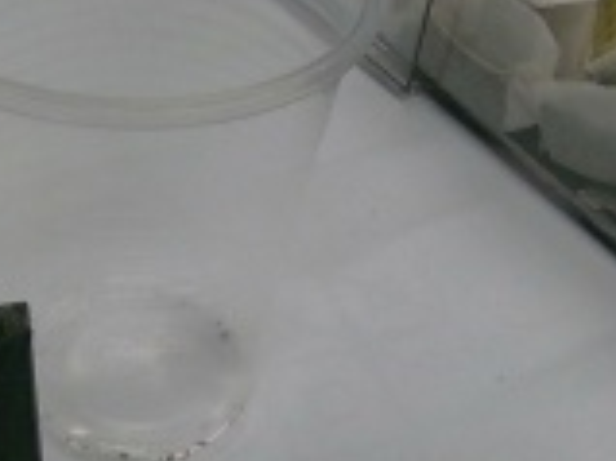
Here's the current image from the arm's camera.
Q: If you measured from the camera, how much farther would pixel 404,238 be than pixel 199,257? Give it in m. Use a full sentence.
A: Along the optical axis, pixel 404,238 is offset behind pixel 199,257 by 0.108 meters.
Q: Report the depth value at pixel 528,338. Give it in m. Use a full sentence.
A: The distance from the camera to pixel 528,338 comes out to 0.209 meters.
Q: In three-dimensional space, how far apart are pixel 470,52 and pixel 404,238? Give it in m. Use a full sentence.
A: Going straight from pixel 470,52 to pixel 404,238 covers 0.065 meters.
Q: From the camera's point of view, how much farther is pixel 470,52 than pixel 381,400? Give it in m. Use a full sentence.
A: The camera's distance to pixel 470,52 is greater than its distance to pixel 381,400 by 0.068 meters.
